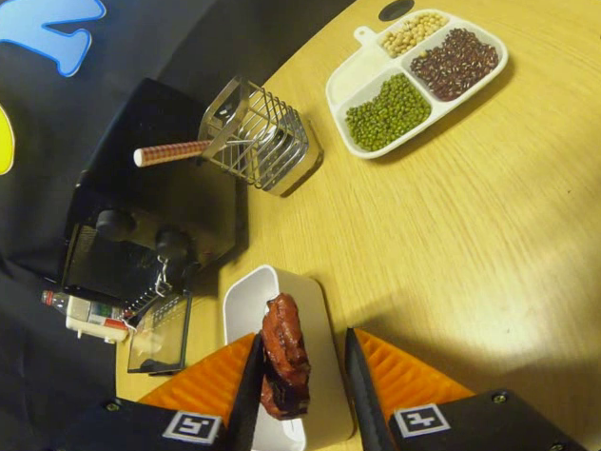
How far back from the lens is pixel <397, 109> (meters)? 0.201 meters.
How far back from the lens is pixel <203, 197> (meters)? 0.309 meters.
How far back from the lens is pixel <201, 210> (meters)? 0.299 meters.
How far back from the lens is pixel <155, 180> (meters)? 0.271 meters.
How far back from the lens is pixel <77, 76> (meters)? 0.396 meters.
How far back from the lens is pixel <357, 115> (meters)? 0.235 meters.
